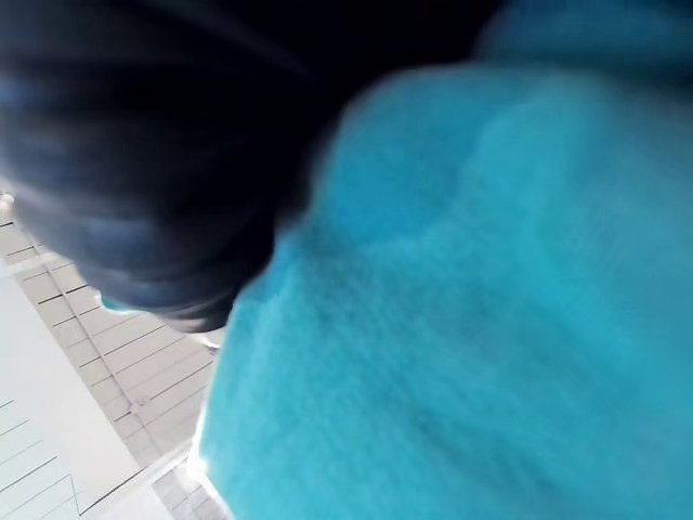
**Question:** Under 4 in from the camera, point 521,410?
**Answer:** Yes.

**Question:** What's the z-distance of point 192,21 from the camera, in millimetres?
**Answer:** Maybe 44 mm.

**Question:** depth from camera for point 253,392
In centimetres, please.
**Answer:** Roughly 7.0 cm.

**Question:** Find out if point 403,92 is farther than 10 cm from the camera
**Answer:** No.

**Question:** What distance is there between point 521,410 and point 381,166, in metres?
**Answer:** About 0.050 m apart.

